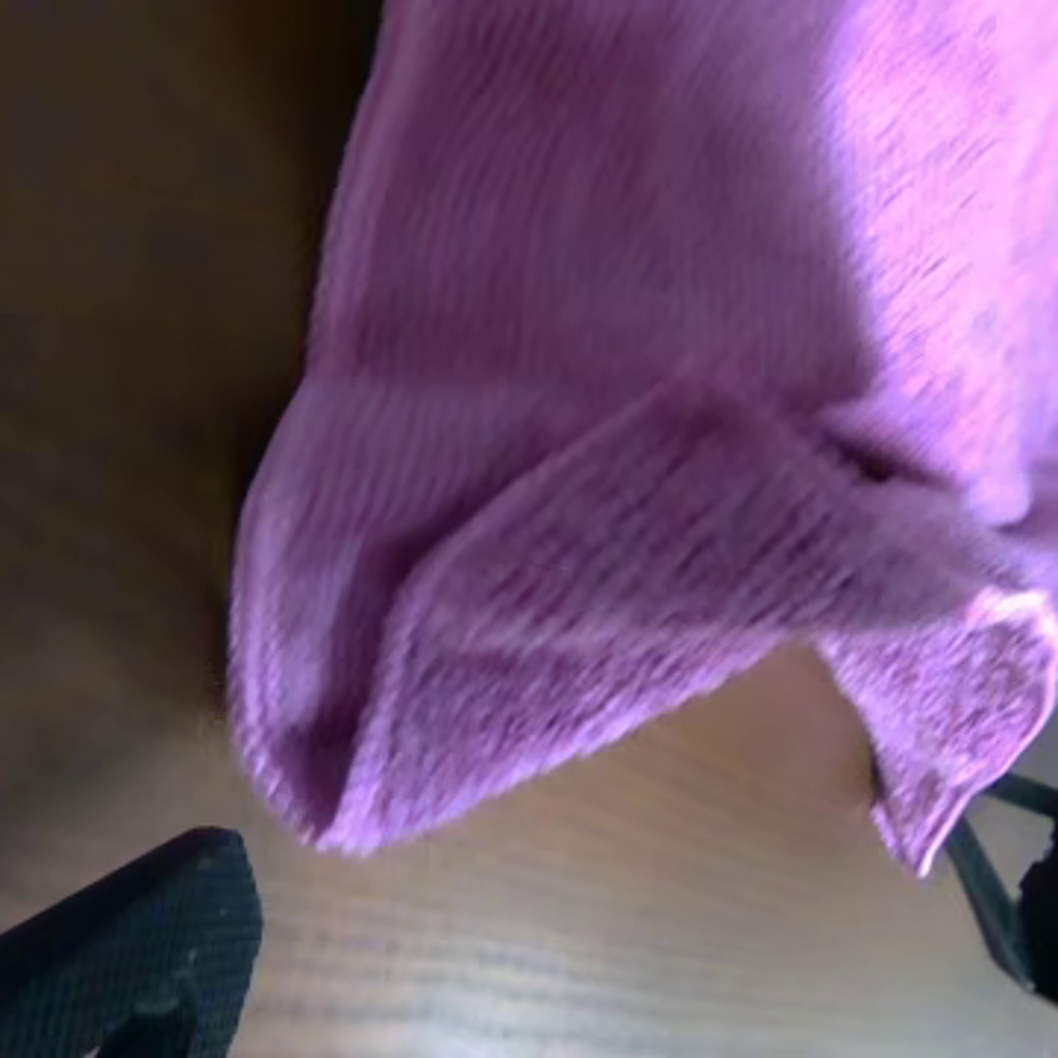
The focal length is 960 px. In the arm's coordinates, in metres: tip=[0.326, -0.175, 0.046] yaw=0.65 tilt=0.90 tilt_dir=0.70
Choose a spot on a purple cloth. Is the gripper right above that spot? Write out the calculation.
Purple cloth: at (521, 562)
Spot straight below the gripper: (459, 747)
Gap right in the image ≈ 0.007 m
Gap up in the image ≈ 0.024 m
Image right, in the arm's axes = (cos(yaw), sin(yaw)) = (cos(0.65), sin(0.65)) = (0.796, 0.605)
Image up, in the arm's axes = (-sin(yaw), cos(yaw)) = (-0.605, 0.796)
Move = gap right * image right + gap up * image up = 0.007 * (0.796, 0.605) + 0.024 * (-0.605, 0.796) = (-0.009, 0.023) m
New position = tip + move = (0.326, -0.175) + (-0.009, 0.023) = (0.317, -0.152) m
Distance to move = sqrt((-0.009)^2 + 0.023^2) = 0.025 m
Lined up (within 0.02 m)? 0.025 >= 0.02, so no
